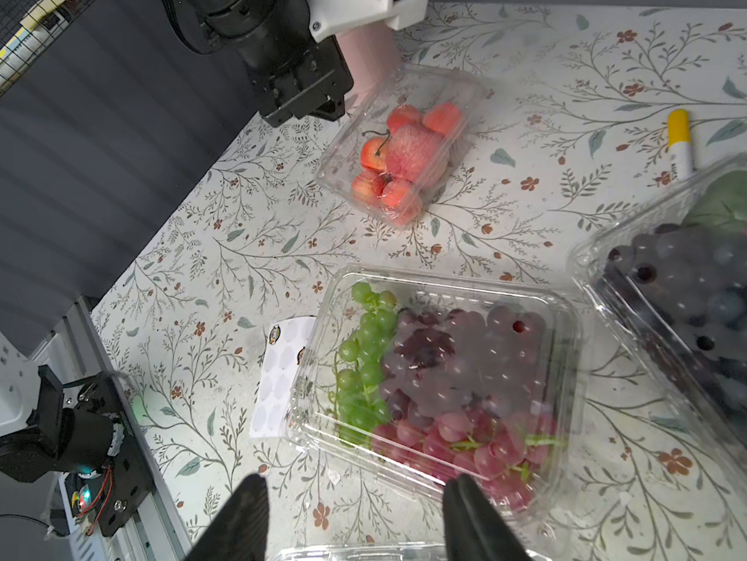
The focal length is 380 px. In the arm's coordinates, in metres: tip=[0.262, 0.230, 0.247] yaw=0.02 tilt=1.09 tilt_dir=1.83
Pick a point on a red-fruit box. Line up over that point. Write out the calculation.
Red-fruit box: at (391, 157)
Where the gripper would land: (498, 529)
Offset right in the image ~ -0.047 m
Offset up in the image ~ 0.319 m
Image right, in the arm's axes = (cos(yaw), sin(yaw)) = (cos(0.02), sin(0.02)) = (1.000, 0.020)
Image up, in the arm's axes = (-sin(yaw), cos(yaw)) = (-0.020, 1.000)
Move = offset right * image right + offset up * image up = -0.047 * (1.000, 0.020) + 0.319 * (-0.020, 1.000) = (-0.053, 0.318) m
Target = tip + move = (0.262, 0.230) + (-0.053, 0.318) = (0.209, 0.548) m
Length of the move = sqrt((-0.053)**2 + 0.318**2) = 0.322 m
Already lined up (within 0.02 m)? 0.322 >= 0.02, so no
